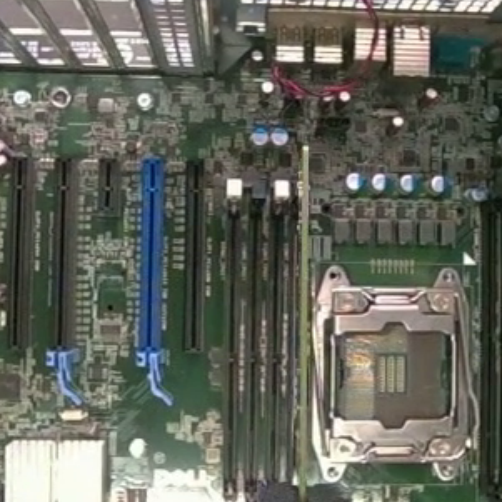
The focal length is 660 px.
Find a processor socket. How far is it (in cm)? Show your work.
Pixel: (394, 389)
Endpoints: (394, 287), (394, 462)
Apparent size = 462 - 287 = 175 px
Actual size: about 8.4 cm
Depth = focal length * actual size / apparent size = 660 * 8.4 / 175 = 31.7 cm
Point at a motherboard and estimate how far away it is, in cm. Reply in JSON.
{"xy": [139, 251], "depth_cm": 31.6}
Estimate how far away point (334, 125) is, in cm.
31.2
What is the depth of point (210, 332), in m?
0.317
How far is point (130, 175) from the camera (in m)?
0.317
